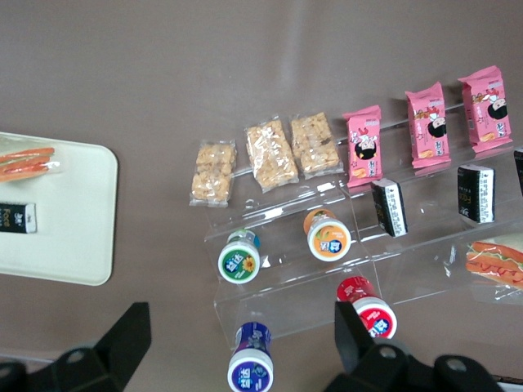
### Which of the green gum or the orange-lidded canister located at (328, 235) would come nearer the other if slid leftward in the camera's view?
The orange-lidded canister

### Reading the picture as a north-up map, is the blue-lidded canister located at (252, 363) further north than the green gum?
No

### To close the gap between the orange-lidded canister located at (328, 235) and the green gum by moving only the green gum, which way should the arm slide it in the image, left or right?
Right

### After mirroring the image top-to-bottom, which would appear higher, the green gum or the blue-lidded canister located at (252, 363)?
The blue-lidded canister

